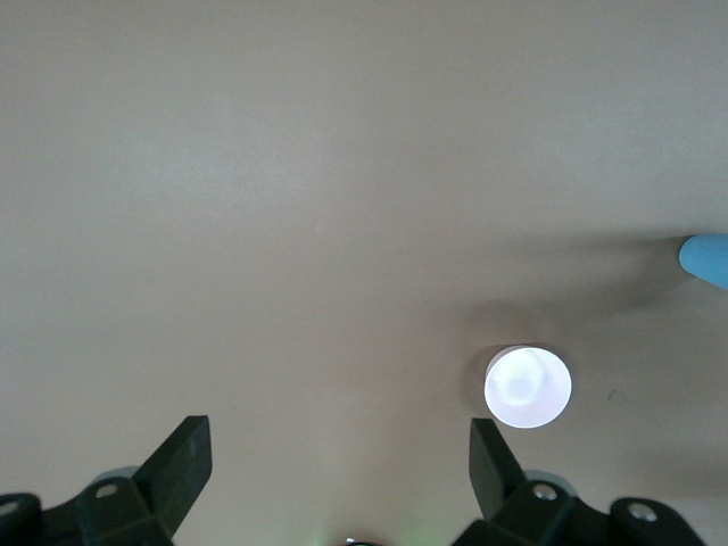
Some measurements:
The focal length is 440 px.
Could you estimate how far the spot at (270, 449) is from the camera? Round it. 68 cm
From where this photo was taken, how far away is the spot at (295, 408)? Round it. 66 cm
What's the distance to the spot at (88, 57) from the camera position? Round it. 58 cm
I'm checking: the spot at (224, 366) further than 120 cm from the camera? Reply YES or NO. NO
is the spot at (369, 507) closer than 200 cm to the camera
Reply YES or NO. YES
